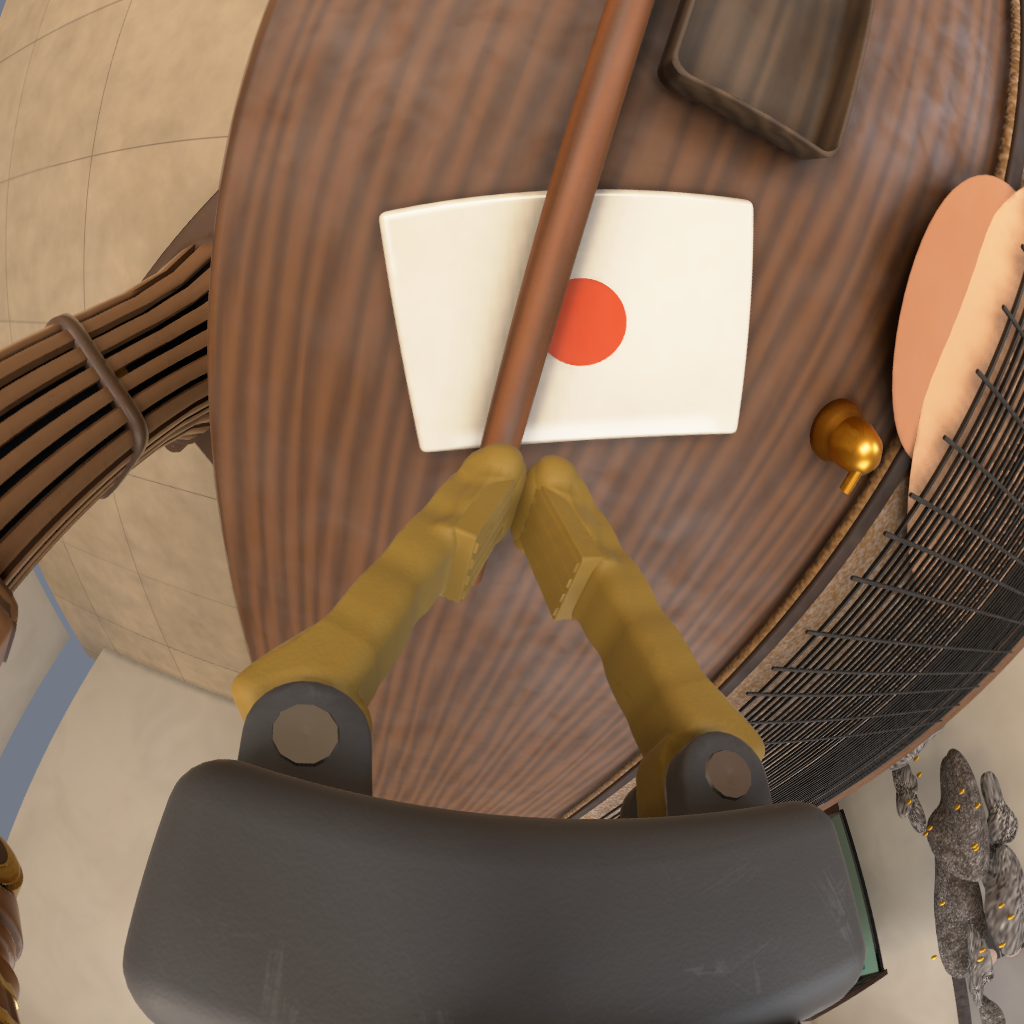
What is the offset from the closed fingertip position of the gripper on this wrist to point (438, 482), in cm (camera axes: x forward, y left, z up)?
(12.7, 4.5, 1.0)

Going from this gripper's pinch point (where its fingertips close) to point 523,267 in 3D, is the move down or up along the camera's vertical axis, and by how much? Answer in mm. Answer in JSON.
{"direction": "up", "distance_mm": 105}

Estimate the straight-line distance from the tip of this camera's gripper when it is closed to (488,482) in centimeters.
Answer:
2.4

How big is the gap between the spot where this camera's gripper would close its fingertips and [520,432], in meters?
0.09

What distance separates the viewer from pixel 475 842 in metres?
0.04

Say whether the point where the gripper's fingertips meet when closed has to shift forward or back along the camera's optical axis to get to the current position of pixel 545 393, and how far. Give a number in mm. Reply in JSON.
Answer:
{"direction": "forward", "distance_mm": 87}

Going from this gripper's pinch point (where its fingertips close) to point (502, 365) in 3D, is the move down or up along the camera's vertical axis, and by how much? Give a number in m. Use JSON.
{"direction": "up", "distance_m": 0.060}

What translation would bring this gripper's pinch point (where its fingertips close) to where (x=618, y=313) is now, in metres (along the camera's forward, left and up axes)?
(0.061, -0.049, 0.087)

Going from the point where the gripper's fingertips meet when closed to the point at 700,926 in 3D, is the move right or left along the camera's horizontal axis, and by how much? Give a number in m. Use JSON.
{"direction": "right", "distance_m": 0.018}

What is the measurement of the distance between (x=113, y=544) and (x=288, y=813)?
1994mm

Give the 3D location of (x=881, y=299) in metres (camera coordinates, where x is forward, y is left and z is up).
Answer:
(0.183, -0.218, 0.126)

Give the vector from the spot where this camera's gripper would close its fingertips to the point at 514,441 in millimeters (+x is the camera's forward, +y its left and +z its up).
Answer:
(83, 1, 27)

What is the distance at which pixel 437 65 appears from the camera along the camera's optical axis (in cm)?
13.2

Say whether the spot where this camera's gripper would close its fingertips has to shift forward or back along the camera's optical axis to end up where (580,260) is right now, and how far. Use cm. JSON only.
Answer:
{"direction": "forward", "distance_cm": 4.8}

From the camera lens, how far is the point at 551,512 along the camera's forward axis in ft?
0.37

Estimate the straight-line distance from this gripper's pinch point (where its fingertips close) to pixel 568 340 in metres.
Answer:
0.11

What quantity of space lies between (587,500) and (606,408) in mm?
122

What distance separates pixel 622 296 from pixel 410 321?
10.2 cm

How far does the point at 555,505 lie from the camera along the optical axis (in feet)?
0.37

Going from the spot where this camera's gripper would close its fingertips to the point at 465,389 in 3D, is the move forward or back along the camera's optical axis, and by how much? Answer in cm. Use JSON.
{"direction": "forward", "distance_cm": 8.6}
